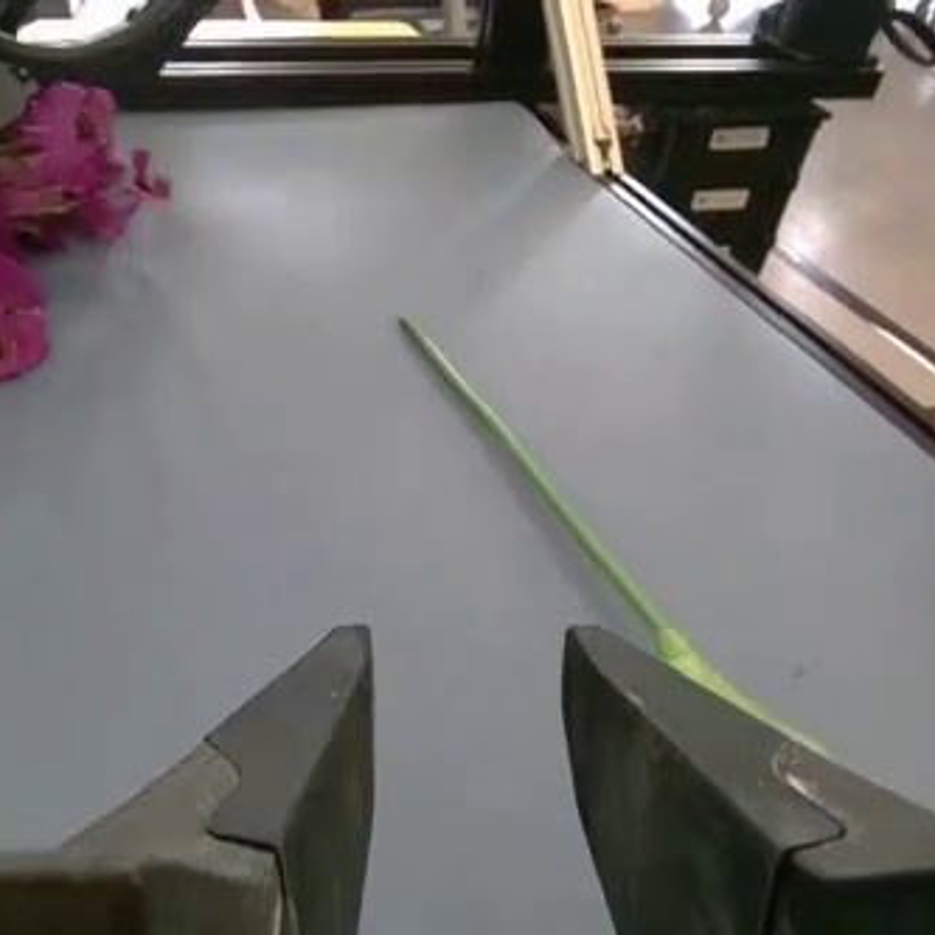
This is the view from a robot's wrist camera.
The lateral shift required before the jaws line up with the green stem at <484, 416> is 2 cm to the right.
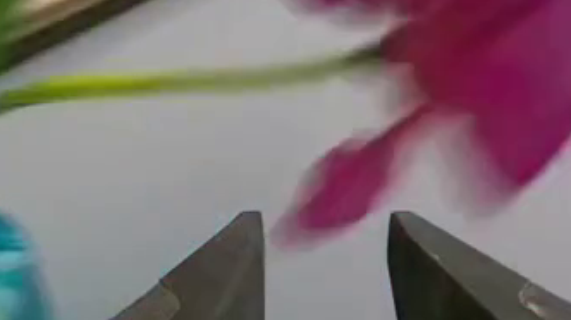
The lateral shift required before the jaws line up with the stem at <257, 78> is 2 cm to the left.
